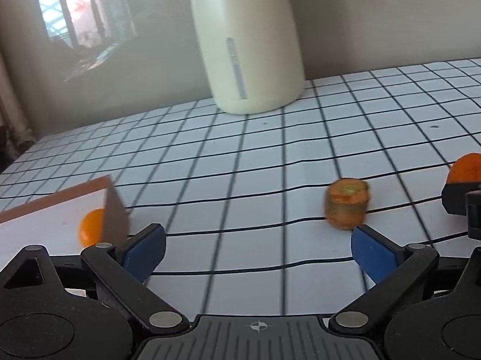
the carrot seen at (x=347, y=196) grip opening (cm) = 2.8
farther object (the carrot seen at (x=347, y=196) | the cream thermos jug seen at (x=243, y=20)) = cream thermos jug
